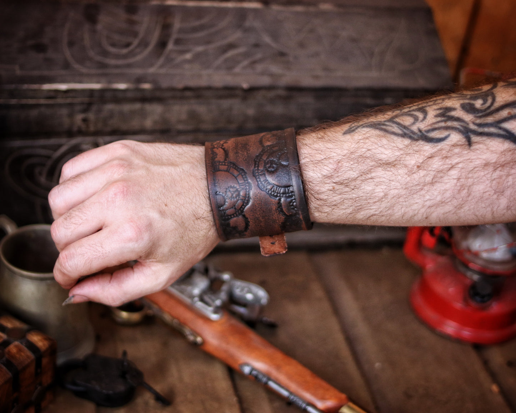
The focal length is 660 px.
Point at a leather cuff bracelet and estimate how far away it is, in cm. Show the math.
Location: (257, 188)
Opposite edges: (242, 136), (276, 253)
Apparent span = sqrt((276 - 242)^2 + (253 - 136)^2) = 122 px
Physical span: about 7.8 cm
Distance from the camera = focal length * physical span / apparent span = 660 * 7.8 / 122 = 42.2 cm
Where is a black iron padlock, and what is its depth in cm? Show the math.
Location: (104, 380)
Opposite edges: (58, 372), (169, 401)
Apparent span = sqrt((169 - 58)^2 + (401 - 372)^2) = 115 px
Physical span: about 8.0 cm
Distance from the camera = focal length * physical span / apparent span = 660 * 8.0 / 115 = 45.9 cm
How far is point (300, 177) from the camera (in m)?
0.42
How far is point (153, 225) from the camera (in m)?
0.40
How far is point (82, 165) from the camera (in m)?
0.43
